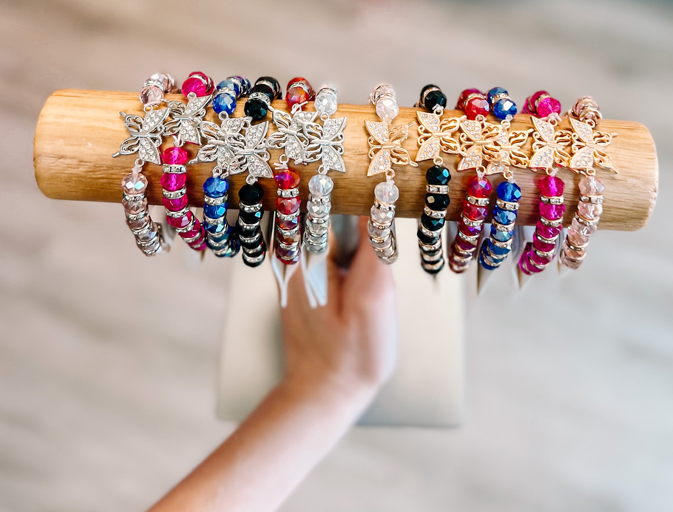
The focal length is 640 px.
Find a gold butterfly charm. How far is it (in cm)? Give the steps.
Pixel: (589, 148)
Opposite edges: (577, 119), (594, 171)
Size in pixels = sqrt((594 - 577)^2 + (171 - 119)^2) = 55 px
Physical size: about 2.2 cm
Distance from the camera = focal length * physical size / size in pixels = 640 * 2.2 / 55 = 25.6 cm
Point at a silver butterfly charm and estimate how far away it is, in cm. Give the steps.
Pixel: (223, 142)
Opposite edges: (213, 170), (238, 117)
Size in pixels = sqrt((238 - 213)^2 + (170 - 117)^2) = 59 px
Physical size: about 2.3 cm
Distance from the camera = focal length * physical size / size in pixels = 640 * 2.3 / 59 = 24.9 cm
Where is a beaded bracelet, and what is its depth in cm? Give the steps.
Pixel: (435, 174)
Opposite edges: (432, 274), (436, 87)
Size in pixels = sqrt((436 - 432)^2 + (274 - 87)^2) = 187 px
Physical size: about 7.4 cm
Distance from the camera = focal length * physical size / size in pixels = 640 * 7.4 / 187 = 25.3 cm
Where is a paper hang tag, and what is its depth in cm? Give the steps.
Pixel: (315, 276)
Opposite edges: (305, 244), (317, 307)
Size in pixels = sqrt((317 - 305)^2 + (307 - 244)^2) = 64 px
Physical size: about 3.2 cm
Distance from the camera = focal length * physical size / size in pixels = 640 * 3.2 / 64 = 32.0 cm
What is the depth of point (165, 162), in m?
0.248
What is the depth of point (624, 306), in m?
0.585
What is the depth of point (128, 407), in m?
0.575
